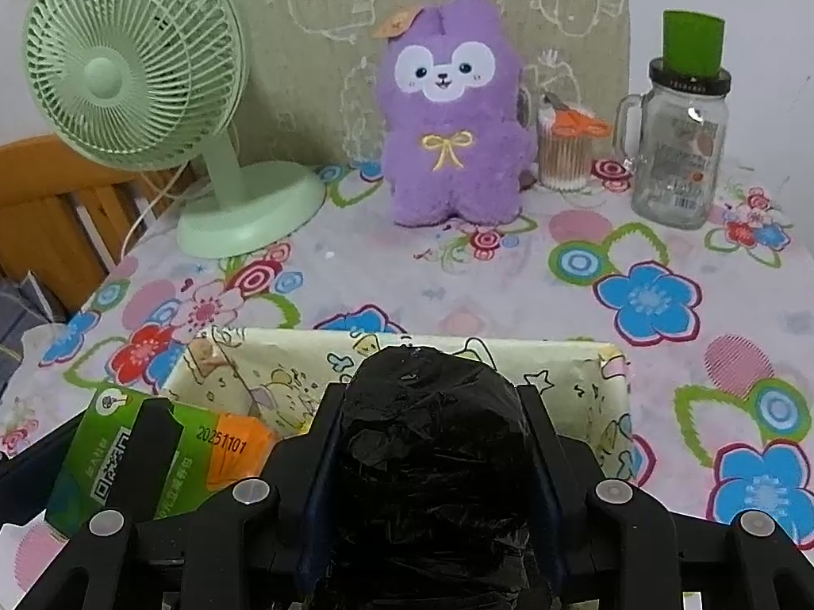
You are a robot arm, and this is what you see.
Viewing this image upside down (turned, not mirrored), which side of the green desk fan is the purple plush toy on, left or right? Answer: Left.
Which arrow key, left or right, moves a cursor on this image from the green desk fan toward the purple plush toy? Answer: Right.
